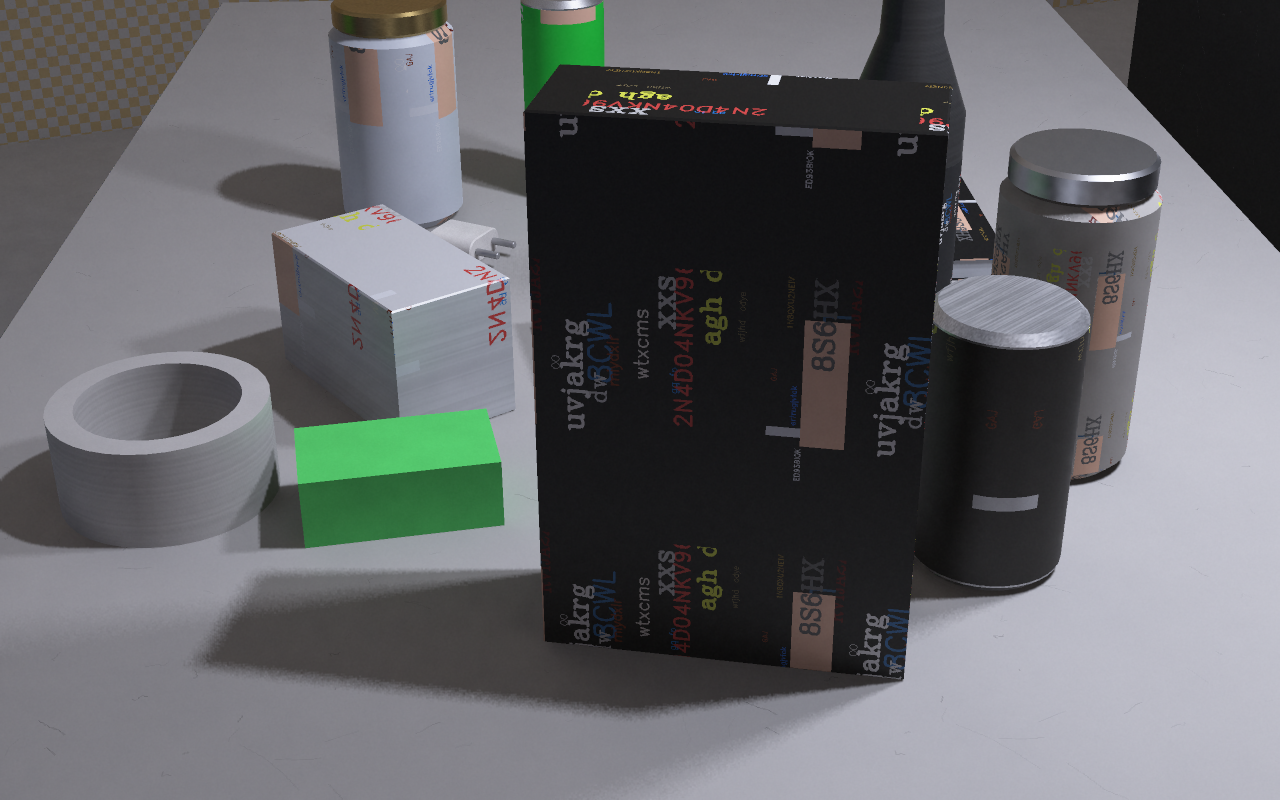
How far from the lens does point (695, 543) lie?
673 mm

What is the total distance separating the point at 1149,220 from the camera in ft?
2.506

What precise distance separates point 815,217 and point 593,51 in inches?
20.95

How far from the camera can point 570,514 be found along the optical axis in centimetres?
67.7

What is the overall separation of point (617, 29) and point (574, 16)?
0.430 m

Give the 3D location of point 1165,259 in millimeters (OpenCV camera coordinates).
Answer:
(321, -86, 1053)

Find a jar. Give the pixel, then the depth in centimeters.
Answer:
(396,107), 105.6 centimeters

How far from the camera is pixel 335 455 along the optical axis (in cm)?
77.9

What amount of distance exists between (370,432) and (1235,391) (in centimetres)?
44.7

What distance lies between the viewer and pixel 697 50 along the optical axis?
1446mm

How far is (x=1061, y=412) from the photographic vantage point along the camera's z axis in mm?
702

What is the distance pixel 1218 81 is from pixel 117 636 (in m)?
1.064

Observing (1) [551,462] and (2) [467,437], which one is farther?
(2) [467,437]

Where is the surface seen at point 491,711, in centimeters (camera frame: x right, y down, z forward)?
(-5.8, 12.1, 66.9)

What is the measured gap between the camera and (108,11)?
362.4 centimetres

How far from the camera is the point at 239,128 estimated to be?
50.30 inches

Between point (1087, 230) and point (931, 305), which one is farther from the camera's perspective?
point (1087, 230)

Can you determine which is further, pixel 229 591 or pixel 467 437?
pixel 467 437
